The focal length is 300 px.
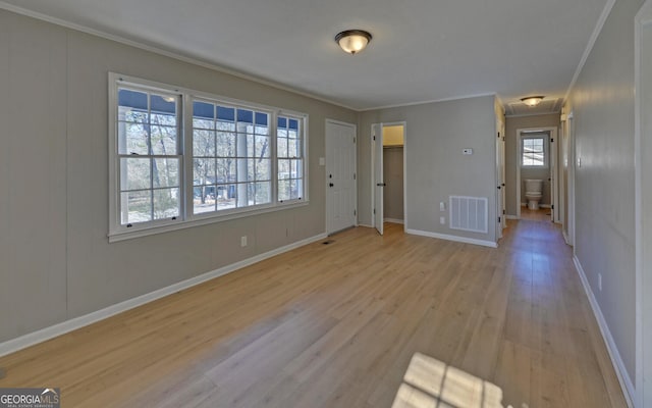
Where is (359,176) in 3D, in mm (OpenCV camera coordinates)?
(716, -584, 6570)

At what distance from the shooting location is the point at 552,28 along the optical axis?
2633 mm

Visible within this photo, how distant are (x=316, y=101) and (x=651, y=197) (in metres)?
4.52

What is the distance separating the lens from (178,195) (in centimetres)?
331

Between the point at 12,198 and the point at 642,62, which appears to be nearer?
the point at 642,62

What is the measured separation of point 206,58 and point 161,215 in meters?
1.76

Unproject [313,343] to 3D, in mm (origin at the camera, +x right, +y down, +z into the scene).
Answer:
(-96, 1054, 2303)

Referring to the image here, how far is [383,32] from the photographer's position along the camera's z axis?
267cm

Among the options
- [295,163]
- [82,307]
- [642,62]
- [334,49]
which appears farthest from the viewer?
[295,163]

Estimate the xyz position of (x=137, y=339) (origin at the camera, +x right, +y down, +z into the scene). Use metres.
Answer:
(-1.48, 1.05, 2.38)

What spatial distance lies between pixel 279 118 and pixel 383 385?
3.77 m

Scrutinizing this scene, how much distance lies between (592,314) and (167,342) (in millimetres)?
3565

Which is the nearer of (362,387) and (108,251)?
(362,387)

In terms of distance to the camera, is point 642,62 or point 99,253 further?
point 99,253

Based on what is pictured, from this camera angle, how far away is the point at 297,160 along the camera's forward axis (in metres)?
4.96

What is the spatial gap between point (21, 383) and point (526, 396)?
3.05 meters

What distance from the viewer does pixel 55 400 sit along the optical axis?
1.75 meters

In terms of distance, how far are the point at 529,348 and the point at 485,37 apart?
2.65 meters

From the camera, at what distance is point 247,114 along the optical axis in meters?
4.04

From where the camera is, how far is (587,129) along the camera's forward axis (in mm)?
3111

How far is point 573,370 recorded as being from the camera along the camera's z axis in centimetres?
194

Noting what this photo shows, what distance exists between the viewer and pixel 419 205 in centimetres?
581

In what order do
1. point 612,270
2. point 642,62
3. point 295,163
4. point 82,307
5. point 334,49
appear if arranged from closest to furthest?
point 642,62
point 612,270
point 82,307
point 334,49
point 295,163
